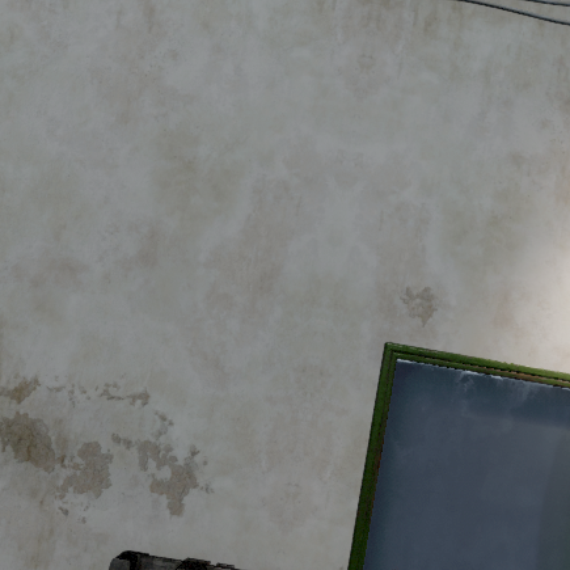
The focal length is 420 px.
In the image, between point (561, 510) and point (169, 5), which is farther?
point (169, 5)

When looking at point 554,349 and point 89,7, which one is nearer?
point 554,349

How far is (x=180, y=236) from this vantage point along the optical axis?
2.49m

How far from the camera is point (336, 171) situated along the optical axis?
248cm

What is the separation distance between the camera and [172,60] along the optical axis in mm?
2645

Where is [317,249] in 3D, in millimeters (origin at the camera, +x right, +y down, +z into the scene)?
(197, -192, 2422)

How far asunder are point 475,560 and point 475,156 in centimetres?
233

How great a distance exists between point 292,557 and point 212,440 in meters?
0.78

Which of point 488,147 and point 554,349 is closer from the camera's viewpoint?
point 554,349

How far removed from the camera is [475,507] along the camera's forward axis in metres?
2.19

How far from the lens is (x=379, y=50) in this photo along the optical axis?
8.43 ft

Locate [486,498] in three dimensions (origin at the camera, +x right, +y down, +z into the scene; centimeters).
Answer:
(116, 123, 219)

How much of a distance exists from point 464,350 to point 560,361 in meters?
0.56

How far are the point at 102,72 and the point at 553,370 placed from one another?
3102mm

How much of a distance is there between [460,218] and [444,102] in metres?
0.69

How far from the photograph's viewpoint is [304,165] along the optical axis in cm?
250

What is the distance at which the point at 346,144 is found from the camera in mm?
2500

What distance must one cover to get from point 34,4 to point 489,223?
2.91 meters

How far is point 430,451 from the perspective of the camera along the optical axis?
2257mm

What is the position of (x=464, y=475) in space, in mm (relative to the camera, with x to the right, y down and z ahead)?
(1032, 1093, 2221)

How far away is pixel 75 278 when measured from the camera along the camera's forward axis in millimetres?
2497
